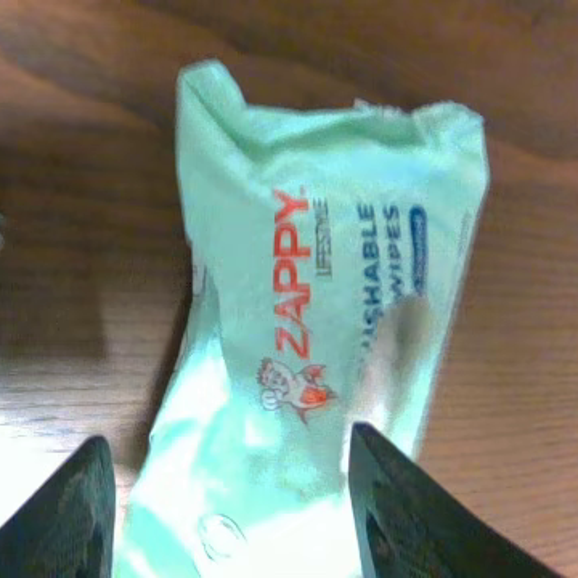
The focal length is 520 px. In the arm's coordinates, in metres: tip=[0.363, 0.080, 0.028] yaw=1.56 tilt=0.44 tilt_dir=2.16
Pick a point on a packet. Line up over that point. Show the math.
Packet: pixel (313, 167)
Where the gripper would land: (199, 451)
Gap right in the image ≈ 0.025 m
Gap up in the image ≈ 0.056 m
Image right, in the arm's axes = (cos(yaw), sin(yaw)) = (cos(1.56), sin(1.56)) = (0.011, 1.000)
Image up, in the arm's axes = (-sin(yaw), cos(yaw)) = (-1.000, 0.011)
Move = gap right · image right + gap up · image up = 0.025 · (0.011, 1.000) + 0.056 · (-1.000, 0.011) = (-0.056, 0.026) m
Target = tip + move = (0.363, 0.080) + (-0.056, 0.026) = (0.307, 0.106) m
Distance to move = √((-0.056)² + 0.026²) = 0.062 m
Lined up already (within 0.02 m)? 0.062 ≥ 0.02, so no
